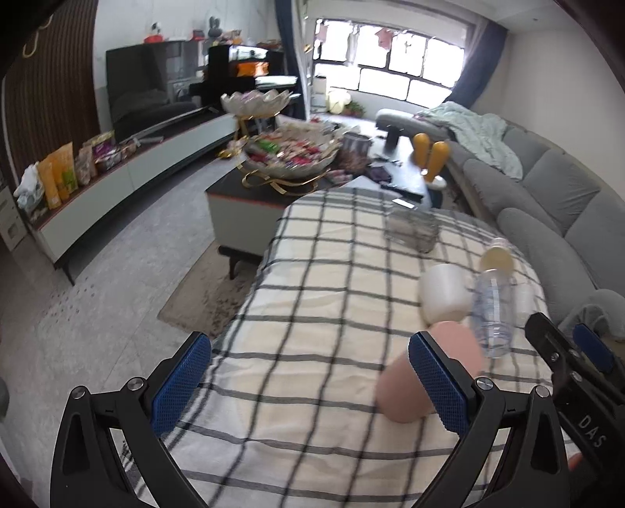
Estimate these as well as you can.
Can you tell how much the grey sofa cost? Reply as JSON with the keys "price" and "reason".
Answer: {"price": null, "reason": "The photo doesn't show what the sofa cost."}
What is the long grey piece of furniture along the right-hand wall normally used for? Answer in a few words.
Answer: Sitting or lounging on.
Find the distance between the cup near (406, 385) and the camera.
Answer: About 17.4 cm
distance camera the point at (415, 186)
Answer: About 79.6 cm
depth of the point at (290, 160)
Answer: About 63.5 cm
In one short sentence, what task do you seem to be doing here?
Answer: I seem to be handling or tidying the cups and containers on the checked cloth.
